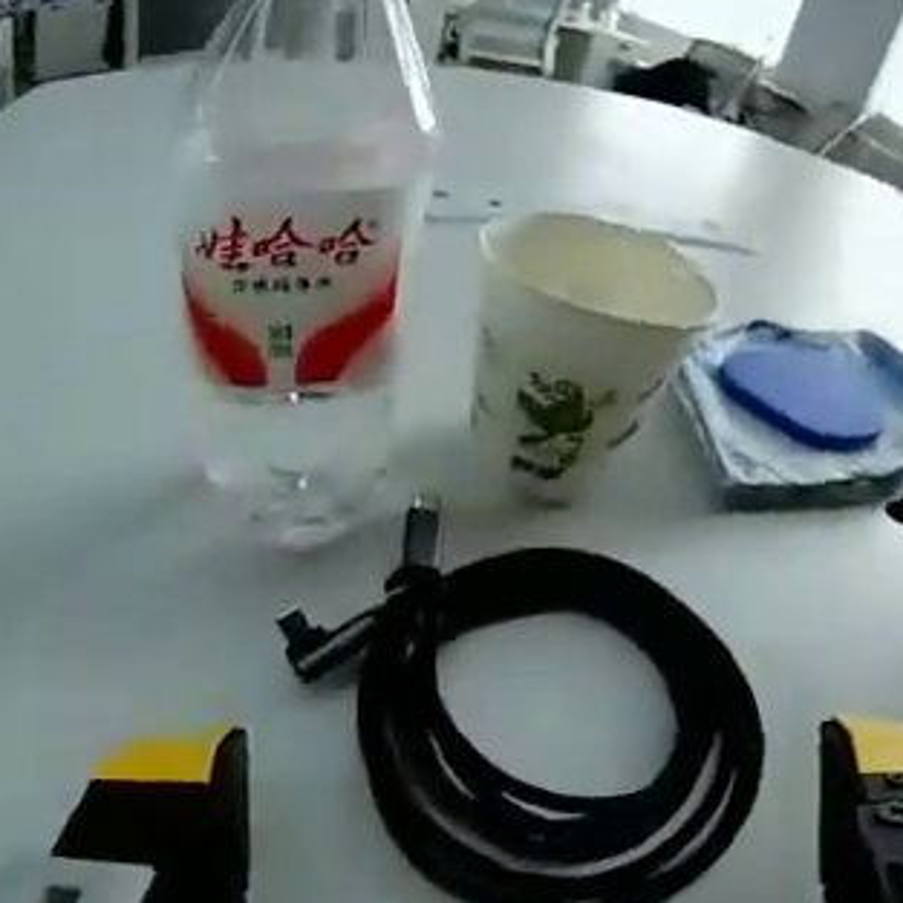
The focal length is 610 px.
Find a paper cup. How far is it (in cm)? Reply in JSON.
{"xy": [555, 390], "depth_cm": 17.0}
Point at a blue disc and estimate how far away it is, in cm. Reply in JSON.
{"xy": [817, 396], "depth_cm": 28.4}
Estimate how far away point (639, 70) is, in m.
2.191
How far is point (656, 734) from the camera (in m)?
0.159
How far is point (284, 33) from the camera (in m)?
0.081
